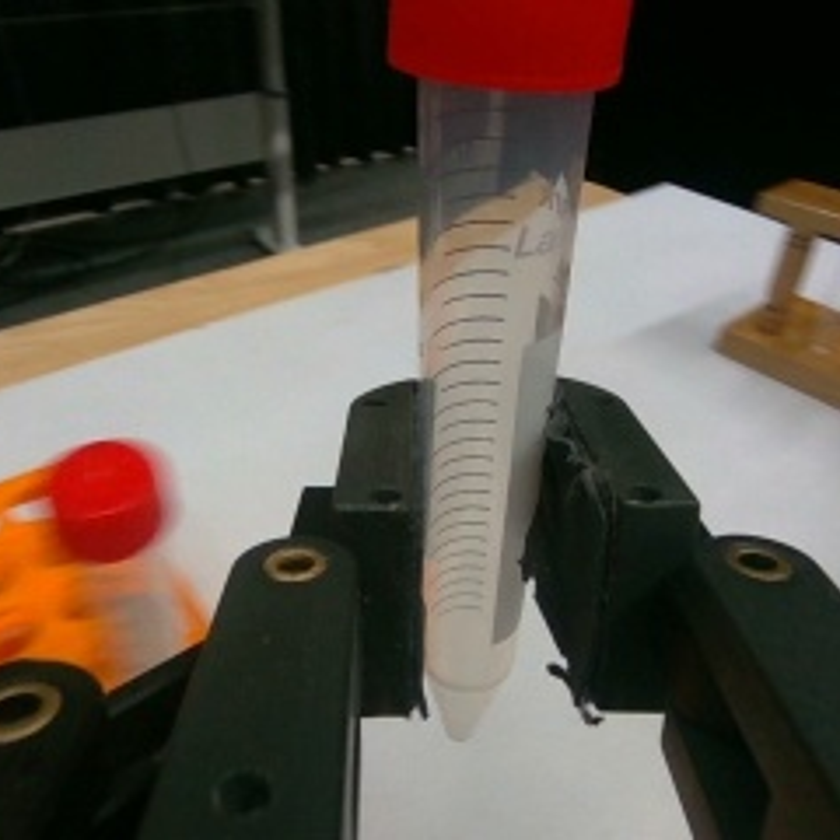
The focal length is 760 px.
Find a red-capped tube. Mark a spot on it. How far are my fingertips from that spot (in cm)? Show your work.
Where the fingertips would meet: pixel (474, 472), depth ≈ 11.4 cm
Red-capped tube: pixel (509, 43), depth ≈ 5.8 cm
Ahead = object depth - fingertip depth = 5.8 - 11.4 = -5.6 cm
Right of the fingertips ≈ -0.2 cm
Down from the fingertips ≈ -3.6 cm
Straight-line distance = sqrt(ahead^2 + right^2 + down^2) = sqrt((-5.6)^2 + (-0.2)^2 + (-3.6)^2) = 6.7 cm
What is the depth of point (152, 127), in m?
1.635
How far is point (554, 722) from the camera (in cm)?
22.5
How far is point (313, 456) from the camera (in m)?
0.322
